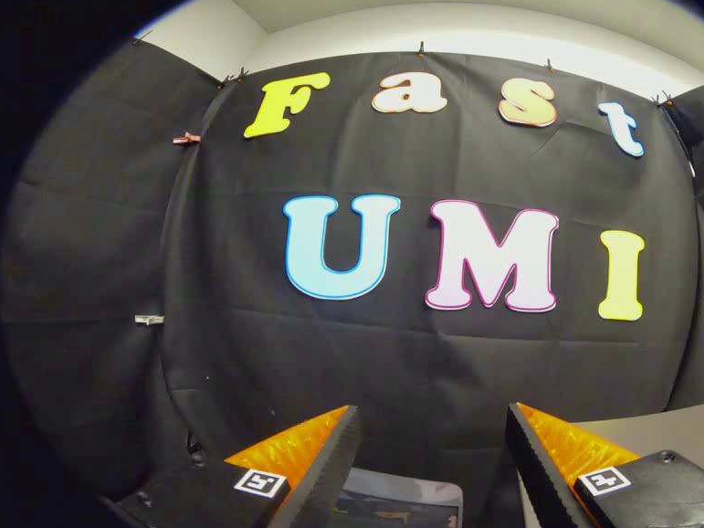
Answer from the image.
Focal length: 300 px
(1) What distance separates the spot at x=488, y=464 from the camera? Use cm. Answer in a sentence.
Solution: Relative to the camera, the spot at x=488, y=464 sits at a depth of 54.4 cm.
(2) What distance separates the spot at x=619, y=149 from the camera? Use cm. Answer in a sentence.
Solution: Relative to the camera, the spot at x=619, y=149 sits at a depth of 62.3 cm.
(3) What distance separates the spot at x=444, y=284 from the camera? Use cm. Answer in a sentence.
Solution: Relative to the camera, the spot at x=444, y=284 sits at a depth of 67.6 cm.
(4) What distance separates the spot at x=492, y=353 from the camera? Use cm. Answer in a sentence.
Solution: Relative to the camera, the spot at x=492, y=353 sits at a depth of 61.3 cm.
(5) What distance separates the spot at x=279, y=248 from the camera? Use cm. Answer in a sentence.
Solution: Relative to the camera, the spot at x=279, y=248 sits at a depth of 79.6 cm.
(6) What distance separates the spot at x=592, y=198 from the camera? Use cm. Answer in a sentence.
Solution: Relative to the camera, the spot at x=592, y=198 sits at a depth of 62.2 cm.
